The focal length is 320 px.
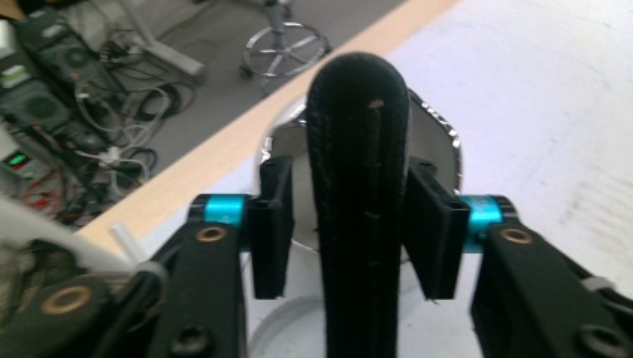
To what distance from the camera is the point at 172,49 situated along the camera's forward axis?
145.8 cm

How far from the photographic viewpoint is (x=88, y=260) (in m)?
0.115

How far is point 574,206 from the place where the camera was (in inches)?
10.09

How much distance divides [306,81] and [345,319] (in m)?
0.353

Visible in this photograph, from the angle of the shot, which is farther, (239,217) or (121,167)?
(121,167)

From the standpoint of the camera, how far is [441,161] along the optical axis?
0.210m

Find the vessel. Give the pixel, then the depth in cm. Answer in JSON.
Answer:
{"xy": [435, 142], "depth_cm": 21.3}

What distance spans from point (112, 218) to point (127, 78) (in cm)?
143.3

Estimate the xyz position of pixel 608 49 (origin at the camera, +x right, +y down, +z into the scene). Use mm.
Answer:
(308, -135, 338)

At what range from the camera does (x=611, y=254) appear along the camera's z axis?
0.234 meters

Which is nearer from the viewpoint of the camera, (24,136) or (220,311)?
(220,311)

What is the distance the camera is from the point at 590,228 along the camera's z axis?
0.245m

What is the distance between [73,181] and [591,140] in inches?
57.04

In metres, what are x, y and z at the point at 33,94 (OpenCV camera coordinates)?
(-0.905, -0.268, 1.031)

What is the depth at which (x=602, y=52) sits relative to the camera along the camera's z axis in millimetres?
337

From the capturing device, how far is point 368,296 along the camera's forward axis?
0.308 feet

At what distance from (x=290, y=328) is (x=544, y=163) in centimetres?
25.5

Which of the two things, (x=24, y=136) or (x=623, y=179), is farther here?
(x=24, y=136)
